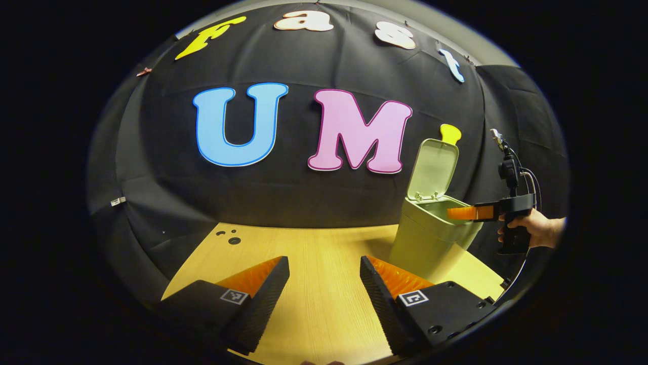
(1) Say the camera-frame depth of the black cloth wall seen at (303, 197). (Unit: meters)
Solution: 0.572
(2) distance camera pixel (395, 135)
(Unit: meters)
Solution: 0.505
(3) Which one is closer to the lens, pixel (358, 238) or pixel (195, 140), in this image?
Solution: pixel (195, 140)
